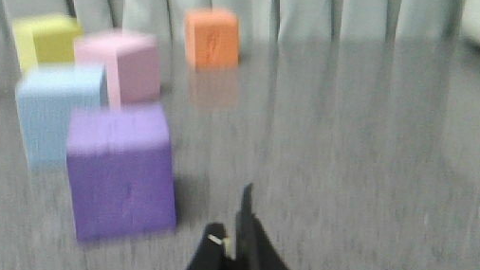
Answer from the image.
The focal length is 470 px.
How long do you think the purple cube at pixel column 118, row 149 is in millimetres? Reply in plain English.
I'd guess 81 millimetres.

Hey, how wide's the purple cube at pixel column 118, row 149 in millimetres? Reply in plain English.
The purple cube at pixel column 118, row 149: about 57 millimetres.

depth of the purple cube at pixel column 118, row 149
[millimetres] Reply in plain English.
262 millimetres from the camera.

